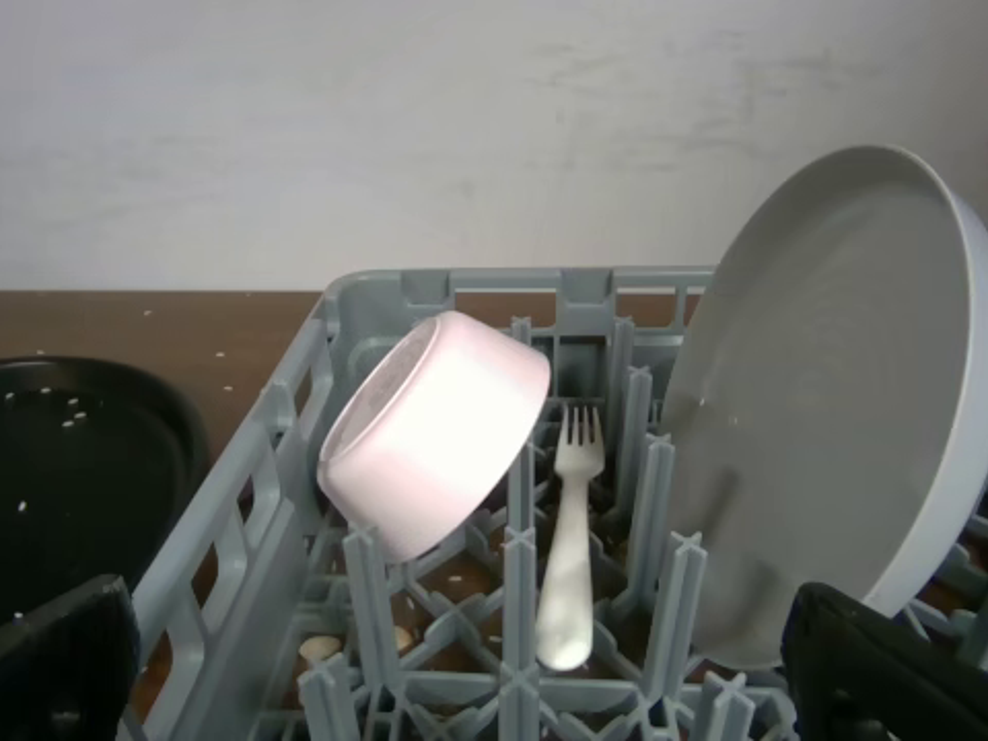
how far sideways is the fork from the tool tip
Answer in centimetres. No need to be exact. Just the number. Use signs: + is right.
Answer:
4
Compute the distance along the gripper's forward axis from the finger tips to the fork. Answer in centimetres. No need to be exact. Just the number.
Answer:
12
In the eye-in-hand camera, how far vertically is the fork from the gripper's approach line, in centimetres? No need to be exact. Just the number. Use signs: + is up.
Answer:
-12
